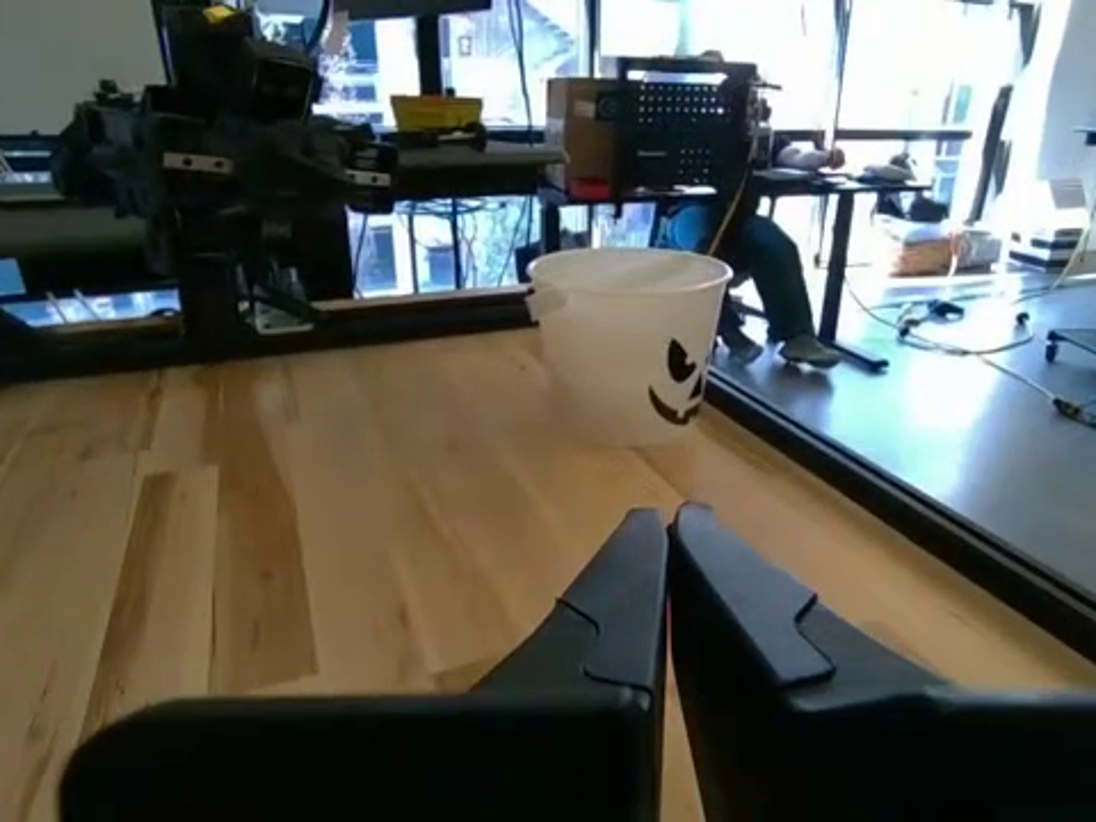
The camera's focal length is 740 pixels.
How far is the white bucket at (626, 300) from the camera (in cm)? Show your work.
Real span ≈ 11.6 cm
Edge pixels: (544, 348), (711, 348)
Span in the image = 711 - 544 = 167 px
Distance from the camera = focal length * real span / span in the image = 740 * 11.6 / 167 = 51.4 cm
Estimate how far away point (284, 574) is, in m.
0.38
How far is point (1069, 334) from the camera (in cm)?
340.2
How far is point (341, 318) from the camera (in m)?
0.74
